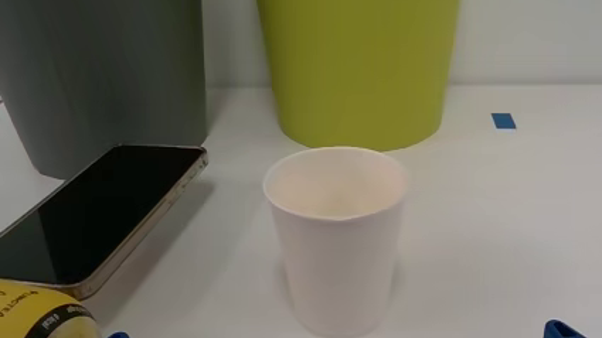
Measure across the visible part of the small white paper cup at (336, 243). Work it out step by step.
Physical span ≈ 5.7 cm
Edge pixels: (279, 243), (397, 243)
Span in the image = 397 - 279 = 118 px
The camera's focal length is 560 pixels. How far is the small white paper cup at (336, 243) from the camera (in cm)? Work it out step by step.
Depth = focal length × physical span / span in the image = 560 × 5.7 / 118 = 27.1 cm
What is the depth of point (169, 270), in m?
0.345
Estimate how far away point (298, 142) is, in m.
0.506
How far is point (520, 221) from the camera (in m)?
0.384
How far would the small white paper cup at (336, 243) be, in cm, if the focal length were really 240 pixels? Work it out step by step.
Depth = focal length × physical span / span in the image = 240 × 5.7 / 118 = 11.6 cm
